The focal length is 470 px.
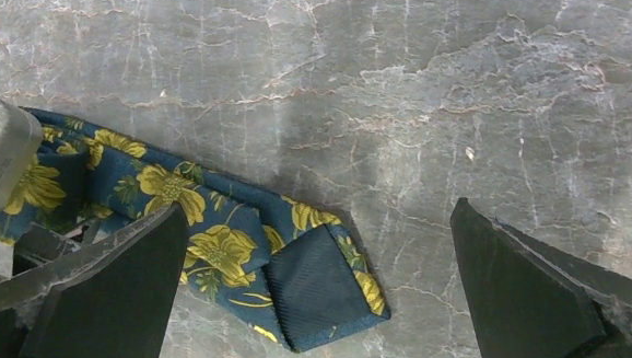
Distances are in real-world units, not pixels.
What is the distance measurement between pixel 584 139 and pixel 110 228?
0.245 meters

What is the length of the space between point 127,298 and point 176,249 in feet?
0.115

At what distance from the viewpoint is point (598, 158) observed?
0.174 meters

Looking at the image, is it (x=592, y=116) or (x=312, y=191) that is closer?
(x=592, y=116)

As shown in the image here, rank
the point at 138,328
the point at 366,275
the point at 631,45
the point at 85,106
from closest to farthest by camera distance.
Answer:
the point at 138,328 < the point at 631,45 < the point at 366,275 < the point at 85,106

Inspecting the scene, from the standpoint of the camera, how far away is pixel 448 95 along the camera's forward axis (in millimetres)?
197

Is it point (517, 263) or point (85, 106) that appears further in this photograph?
point (85, 106)

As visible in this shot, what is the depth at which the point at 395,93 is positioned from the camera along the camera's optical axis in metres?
0.207

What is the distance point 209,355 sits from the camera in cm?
25.3

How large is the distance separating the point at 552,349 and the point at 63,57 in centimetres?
31.4

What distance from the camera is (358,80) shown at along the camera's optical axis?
0.704ft

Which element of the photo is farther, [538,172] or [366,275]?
[366,275]

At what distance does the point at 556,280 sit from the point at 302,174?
5.95 inches

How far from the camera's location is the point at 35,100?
12.28 inches

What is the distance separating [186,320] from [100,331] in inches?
6.83

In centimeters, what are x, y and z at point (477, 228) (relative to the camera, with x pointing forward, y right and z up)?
(12.9, 4.4, -1.3)

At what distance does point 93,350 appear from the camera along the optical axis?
3.63 inches

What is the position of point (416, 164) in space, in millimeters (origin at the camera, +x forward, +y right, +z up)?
(204, 43, 6)

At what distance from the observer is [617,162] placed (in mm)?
172

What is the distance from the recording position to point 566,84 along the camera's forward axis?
0.584 ft

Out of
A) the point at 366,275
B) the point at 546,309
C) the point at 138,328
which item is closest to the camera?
the point at 546,309

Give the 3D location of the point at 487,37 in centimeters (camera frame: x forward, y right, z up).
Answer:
(19.0, 7.0, 5.8)

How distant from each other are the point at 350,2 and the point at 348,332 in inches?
5.92
